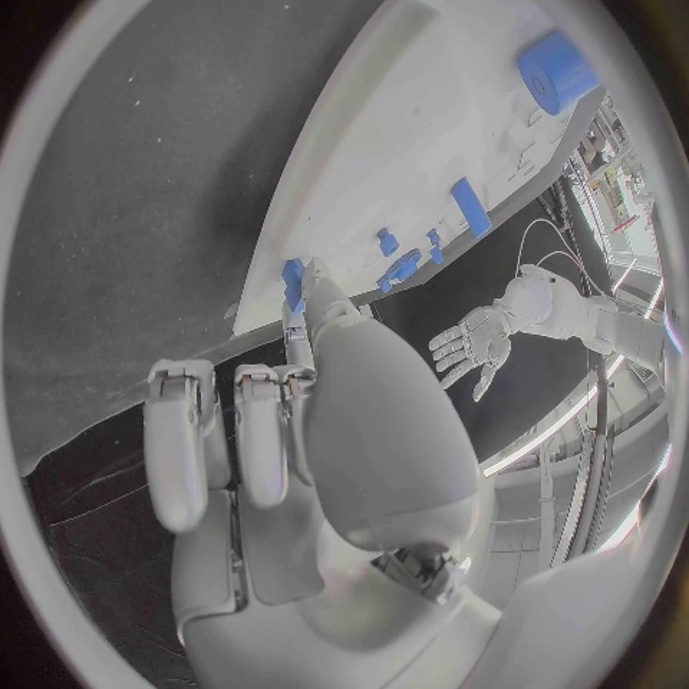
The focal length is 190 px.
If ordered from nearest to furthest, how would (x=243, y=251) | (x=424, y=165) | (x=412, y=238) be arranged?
(x=424, y=165) → (x=243, y=251) → (x=412, y=238)

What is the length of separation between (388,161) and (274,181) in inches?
2.16

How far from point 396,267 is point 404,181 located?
193 mm

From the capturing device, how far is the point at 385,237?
0.13 meters

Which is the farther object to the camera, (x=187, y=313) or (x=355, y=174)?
(x=187, y=313)

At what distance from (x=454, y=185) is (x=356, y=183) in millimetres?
99

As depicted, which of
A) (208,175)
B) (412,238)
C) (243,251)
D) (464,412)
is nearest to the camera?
(208,175)

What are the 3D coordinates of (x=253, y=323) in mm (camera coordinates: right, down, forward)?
(-88, -17, 191)

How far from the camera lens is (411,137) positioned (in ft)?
0.20

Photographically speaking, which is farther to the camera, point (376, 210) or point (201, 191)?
point (376, 210)

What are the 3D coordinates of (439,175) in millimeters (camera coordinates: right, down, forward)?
(66, -87, 97)

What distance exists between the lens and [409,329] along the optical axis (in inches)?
42.95

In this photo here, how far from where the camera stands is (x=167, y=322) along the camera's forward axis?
111 mm

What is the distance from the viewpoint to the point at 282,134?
2.40 inches

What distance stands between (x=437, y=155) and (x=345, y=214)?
59mm

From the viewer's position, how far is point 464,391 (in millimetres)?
1007

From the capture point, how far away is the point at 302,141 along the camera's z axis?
2.50 inches

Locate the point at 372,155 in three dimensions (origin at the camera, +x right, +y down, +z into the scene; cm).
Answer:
(1.5, -6.3, 6.6)

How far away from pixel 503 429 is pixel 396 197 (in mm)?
1414

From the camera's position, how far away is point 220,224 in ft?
0.27

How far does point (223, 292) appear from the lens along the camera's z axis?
5.12 inches

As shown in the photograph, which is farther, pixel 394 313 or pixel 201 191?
pixel 394 313
